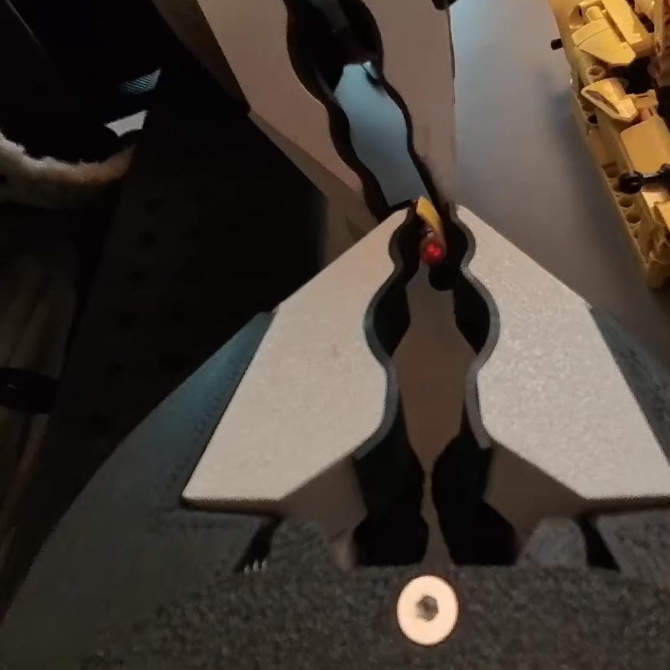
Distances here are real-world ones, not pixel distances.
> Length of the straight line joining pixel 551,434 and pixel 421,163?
roughly 10.0 cm
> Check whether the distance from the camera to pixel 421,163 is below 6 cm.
no
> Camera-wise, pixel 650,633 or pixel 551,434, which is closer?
pixel 650,633
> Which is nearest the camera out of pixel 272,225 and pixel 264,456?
pixel 264,456
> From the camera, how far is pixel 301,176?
roughly 24.3 cm
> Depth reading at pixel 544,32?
roughly 23.4 cm
